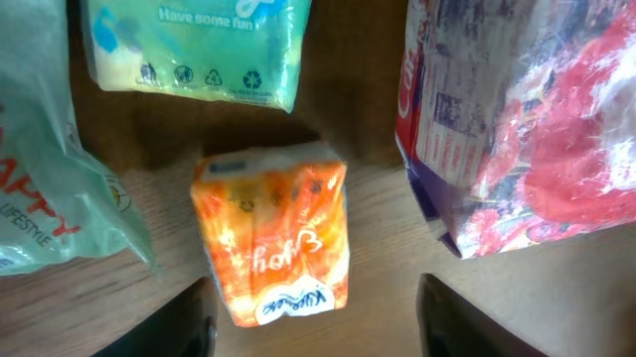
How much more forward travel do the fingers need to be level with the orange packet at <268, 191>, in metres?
approx. 0.022 metres

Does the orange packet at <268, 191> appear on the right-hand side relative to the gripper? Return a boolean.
false

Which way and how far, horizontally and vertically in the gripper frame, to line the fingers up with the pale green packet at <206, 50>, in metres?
0.027 metres left, 0.066 metres up

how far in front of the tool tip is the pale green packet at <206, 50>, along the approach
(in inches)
approx. 0.6 inches

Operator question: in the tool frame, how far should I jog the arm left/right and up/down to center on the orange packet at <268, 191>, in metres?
0.016 metres left, 0.022 metres up

